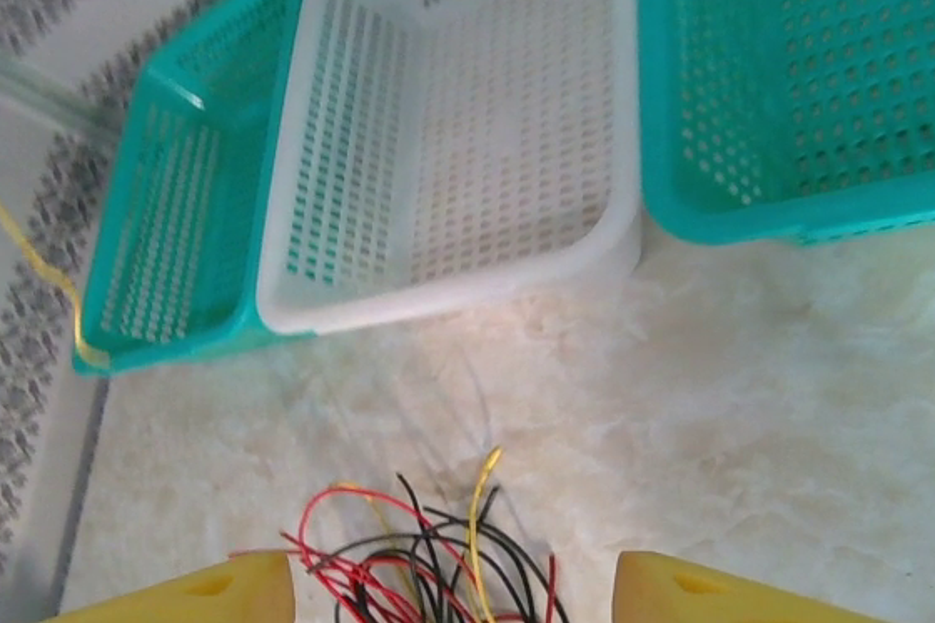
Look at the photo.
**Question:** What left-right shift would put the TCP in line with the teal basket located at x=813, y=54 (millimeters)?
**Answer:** Right 201 mm.

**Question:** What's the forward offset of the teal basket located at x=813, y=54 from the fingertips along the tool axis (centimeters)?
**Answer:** 31.9 cm.

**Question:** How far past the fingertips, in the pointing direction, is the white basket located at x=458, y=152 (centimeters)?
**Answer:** 44.4 cm.

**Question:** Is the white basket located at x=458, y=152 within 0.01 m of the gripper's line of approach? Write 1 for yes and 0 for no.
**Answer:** 0

